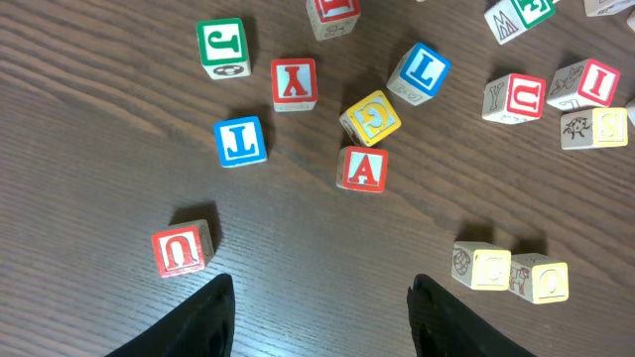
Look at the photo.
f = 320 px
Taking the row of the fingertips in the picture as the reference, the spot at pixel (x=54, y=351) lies below it.
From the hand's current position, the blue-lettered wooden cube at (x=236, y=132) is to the left.
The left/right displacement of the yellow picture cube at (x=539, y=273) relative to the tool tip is 16.7 centimetres right.
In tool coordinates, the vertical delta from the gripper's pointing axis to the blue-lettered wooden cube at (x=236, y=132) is 0.5 centimetres up.
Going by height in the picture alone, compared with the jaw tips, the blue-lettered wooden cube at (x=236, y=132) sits higher.
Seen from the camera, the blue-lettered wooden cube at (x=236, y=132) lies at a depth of 21.5 centimetres.
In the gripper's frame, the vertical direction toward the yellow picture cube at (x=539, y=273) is down.
